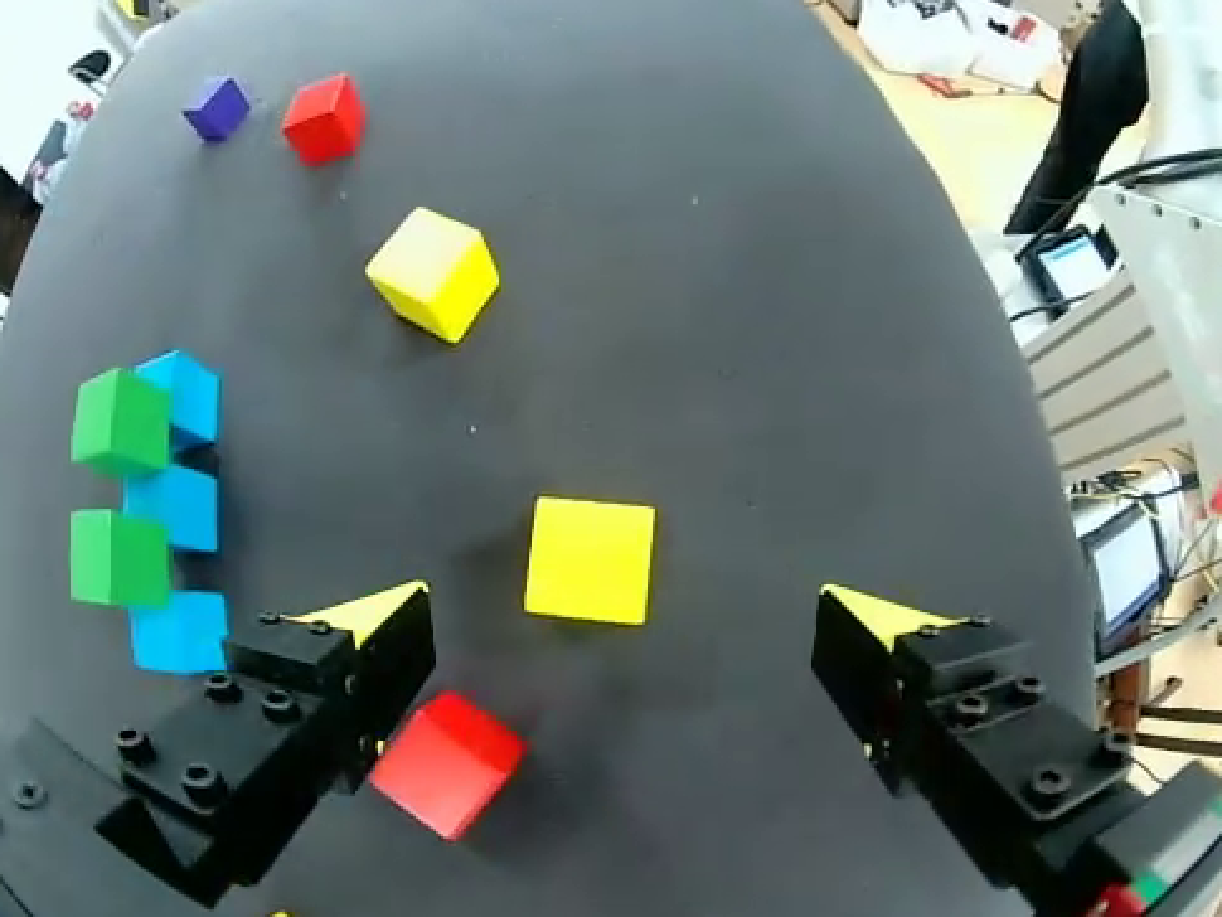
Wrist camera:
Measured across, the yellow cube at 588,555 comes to 3 centimeters.
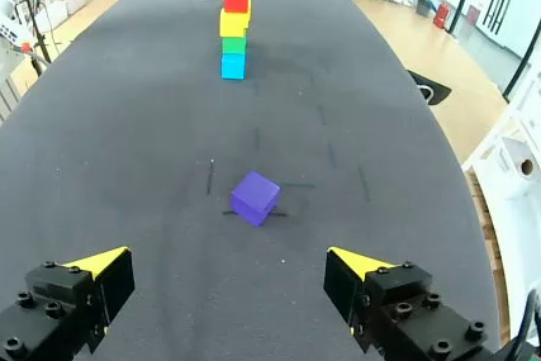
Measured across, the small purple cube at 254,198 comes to 3 centimeters.
